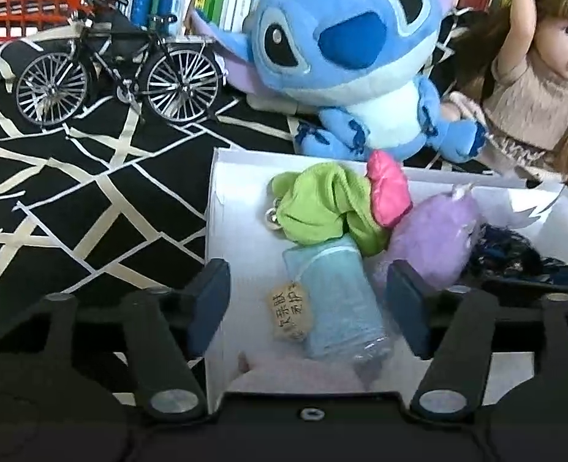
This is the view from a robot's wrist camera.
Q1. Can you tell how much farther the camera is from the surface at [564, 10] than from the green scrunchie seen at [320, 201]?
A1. around 5.3 cm

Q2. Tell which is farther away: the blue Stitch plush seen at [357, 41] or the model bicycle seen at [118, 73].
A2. the model bicycle

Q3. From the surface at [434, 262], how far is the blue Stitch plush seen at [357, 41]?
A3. around 15.9 cm

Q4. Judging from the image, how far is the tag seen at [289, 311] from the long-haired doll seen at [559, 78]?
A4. around 32.8 cm

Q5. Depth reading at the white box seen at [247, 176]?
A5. around 29.9 cm

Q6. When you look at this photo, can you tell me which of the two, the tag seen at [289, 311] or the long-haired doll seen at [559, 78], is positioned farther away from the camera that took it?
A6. the long-haired doll

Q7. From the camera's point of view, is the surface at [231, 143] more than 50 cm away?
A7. no

